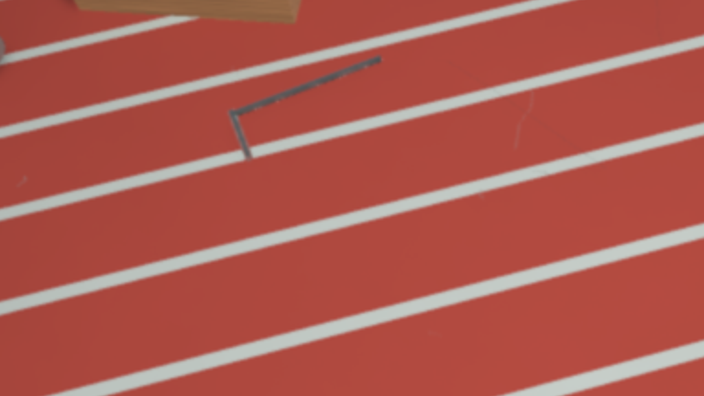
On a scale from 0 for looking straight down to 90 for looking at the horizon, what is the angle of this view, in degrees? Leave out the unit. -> 28
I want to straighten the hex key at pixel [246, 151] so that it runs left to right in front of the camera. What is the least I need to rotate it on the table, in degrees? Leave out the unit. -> 22
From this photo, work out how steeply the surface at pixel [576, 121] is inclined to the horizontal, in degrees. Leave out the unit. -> 0
